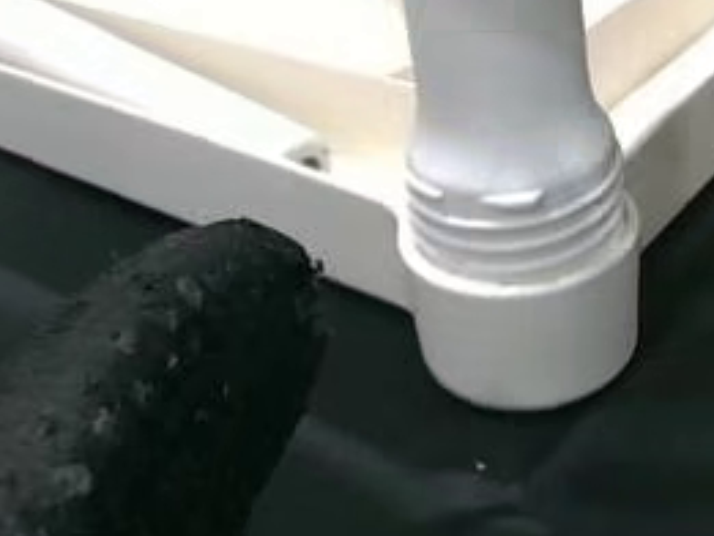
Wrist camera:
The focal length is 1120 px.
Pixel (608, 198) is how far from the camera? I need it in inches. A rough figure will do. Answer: ~9in
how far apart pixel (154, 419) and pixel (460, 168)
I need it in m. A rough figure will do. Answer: ~0.16m
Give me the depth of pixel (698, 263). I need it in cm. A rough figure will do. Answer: ~30cm
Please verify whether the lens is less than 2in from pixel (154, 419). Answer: no
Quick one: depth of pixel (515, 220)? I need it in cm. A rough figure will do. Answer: ~23cm
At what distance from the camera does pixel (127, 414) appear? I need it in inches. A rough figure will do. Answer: ~3in
